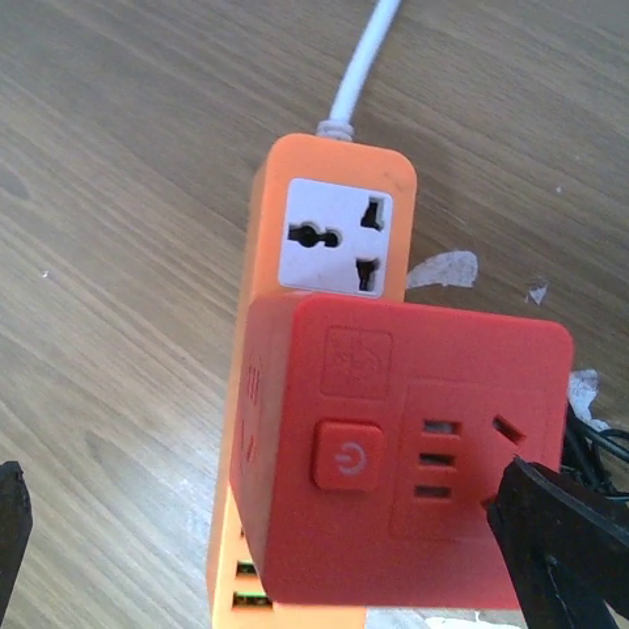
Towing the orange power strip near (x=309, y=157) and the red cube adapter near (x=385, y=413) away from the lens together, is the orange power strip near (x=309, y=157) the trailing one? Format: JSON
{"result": "no"}
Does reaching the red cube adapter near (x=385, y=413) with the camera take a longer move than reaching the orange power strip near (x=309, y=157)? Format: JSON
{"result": "no"}
